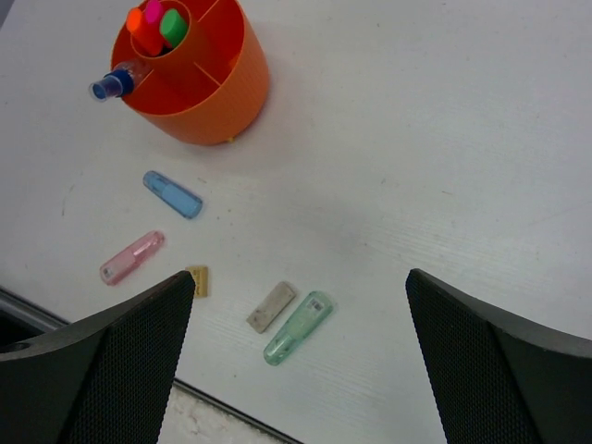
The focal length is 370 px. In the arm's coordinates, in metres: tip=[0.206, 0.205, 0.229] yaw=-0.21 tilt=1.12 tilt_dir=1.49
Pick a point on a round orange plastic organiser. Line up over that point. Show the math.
Round orange plastic organiser: at (220, 64)
Going straight down, the gripper lands at: (361, 294)
Offset right in the image: about -0.131 m
Offset up in the image: about 0.234 m
Image right, in the arm's axes = (cos(yaw), sin(yaw)) = (cos(-0.21), sin(-0.21)) = (0.978, -0.208)
Image up, in the arm's axes = (-sin(yaw), cos(yaw)) = (0.208, 0.978)
Move = offset right * image right + offset up * image up = -0.131 * (0.978, -0.208) + 0.234 * (0.208, 0.978) = (-0.079, 0.256) m
New position = tip + move = (0.206, 0.205) + (-0.079, 0.256) = (0.127, 0.461) m
Length of the move = sqrt((-0.079)^2 + 0.256^2) = 0.268 m
Already lined up (within 0.02 m)? 0.268 >= 0.02, so no
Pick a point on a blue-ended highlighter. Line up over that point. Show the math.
Blue-ended highlighter: at (179, 198)
Going straight down, the gripper lands at: (361, 294)
Offset right in the image: about -0.196 m
Offset up in the image: about 0.106 m
Image right, in the arm's axes = (cos(yaw), sin(yaw)) = (cos(-0.21), sin(-0.21)) = (0.978, -0.208)
Image up, in the arm's axes = (-sin(yaw), cos(yaw)) = (0.208, 0.978)
Move = offset right * image right + offset up * image up = -0.196 * (0.978, -0.208) + 0.106 * (0.208, 0.978) = (-0.170, 0.144) m
New position = tip + move = (0.206, 0.205) + (-0.170, 0.144) = (0.036, 0.349) m
Length of the move = sqrt((-0.170)^2 + 0.144^2) = 0.223 m
Already lined up (within 0.02 m)? 0.223 >= 0.02, so no
